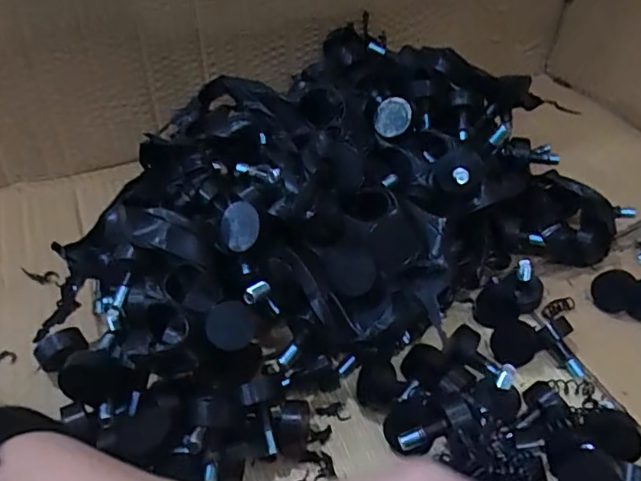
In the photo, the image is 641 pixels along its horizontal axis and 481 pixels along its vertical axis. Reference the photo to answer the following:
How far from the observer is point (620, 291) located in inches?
13.36

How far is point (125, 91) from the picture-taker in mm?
432

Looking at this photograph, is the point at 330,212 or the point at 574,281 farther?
the point at 574,281

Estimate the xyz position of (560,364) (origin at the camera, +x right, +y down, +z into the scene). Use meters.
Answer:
(0.139, 0.072, 0.315)

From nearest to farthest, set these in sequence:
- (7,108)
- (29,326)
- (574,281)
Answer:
(29,326) → (574,281) → (7,108)

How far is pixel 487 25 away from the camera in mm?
557

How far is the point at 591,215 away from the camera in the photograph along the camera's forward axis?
0.36 m

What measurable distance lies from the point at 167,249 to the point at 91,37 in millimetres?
214

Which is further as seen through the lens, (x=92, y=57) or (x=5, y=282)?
(x=92, y=57)

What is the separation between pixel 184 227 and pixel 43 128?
0.23 metres

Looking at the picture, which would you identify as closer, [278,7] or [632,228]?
[632,228]

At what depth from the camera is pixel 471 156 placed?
1.091 ft

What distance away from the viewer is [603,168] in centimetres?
45.4

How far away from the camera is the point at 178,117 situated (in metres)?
0.40

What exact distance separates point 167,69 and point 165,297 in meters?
0.25

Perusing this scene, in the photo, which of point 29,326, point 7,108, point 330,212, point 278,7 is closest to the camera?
point 330,212

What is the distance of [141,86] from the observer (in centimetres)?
43.4

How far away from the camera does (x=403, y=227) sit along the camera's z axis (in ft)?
1.00

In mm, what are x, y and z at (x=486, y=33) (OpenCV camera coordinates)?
(170, -212, 560)

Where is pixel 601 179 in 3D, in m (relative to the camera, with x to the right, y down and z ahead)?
(0.229, -0.050, 0.445)

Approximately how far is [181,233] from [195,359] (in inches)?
2.46

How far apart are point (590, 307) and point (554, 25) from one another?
36.1 centimetres
